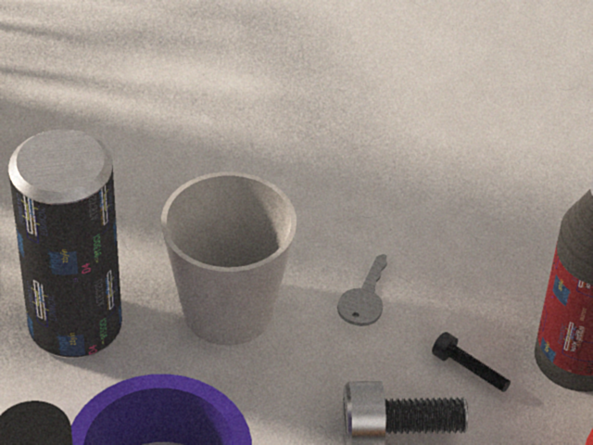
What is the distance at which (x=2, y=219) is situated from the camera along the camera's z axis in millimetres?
1056

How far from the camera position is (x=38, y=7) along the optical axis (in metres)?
1.187

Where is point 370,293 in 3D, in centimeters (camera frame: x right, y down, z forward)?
(4.3, 4.1, 102.3)

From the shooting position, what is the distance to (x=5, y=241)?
1044 millimetres

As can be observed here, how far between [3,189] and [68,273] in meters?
0.162

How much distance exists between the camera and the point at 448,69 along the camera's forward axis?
3.804 ft

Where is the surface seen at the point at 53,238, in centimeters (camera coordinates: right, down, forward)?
(-12.5, 0.8, 90.9)

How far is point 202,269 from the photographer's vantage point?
3.071ft

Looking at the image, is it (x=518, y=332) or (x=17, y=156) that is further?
(x=518, y=332)

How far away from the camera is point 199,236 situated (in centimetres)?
100.1

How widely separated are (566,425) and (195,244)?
0.230 metres

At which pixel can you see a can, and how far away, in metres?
[67,241], 0.911 metres

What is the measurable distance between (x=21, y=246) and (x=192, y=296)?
0.099 meters

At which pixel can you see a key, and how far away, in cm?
(363, 298), 102.0 cm

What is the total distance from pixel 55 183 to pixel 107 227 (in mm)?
44

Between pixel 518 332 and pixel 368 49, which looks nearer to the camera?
pixel 518 332

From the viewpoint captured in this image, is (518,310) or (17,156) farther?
(518,310)

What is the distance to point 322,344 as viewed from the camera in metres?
1.000

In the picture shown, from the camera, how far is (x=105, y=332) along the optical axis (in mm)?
977
